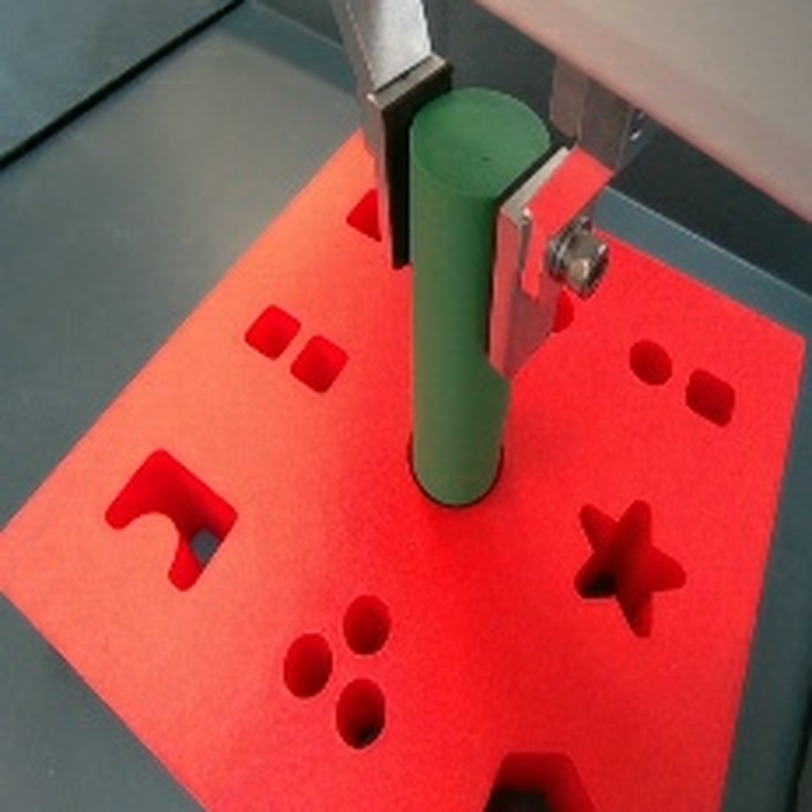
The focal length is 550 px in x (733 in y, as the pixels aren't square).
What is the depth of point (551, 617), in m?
0.175
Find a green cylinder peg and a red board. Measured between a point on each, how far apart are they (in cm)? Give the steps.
Green cylinder peg: at (467, 148), depth ~ 12.3 cm
Red board: at (603, 663), depth ~ 16.9 cm
Gap in the image plane ~ 11.4 cm
Depth gap = 16.9 - 12.3 = 4.6 cm
Total distance = sqrt(gap in the image plane**2 + depth gap**2) = sqrt(11.4**2 + 4.6**2) = 12.3 cm
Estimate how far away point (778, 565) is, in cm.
23.7
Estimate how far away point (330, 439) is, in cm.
20.4
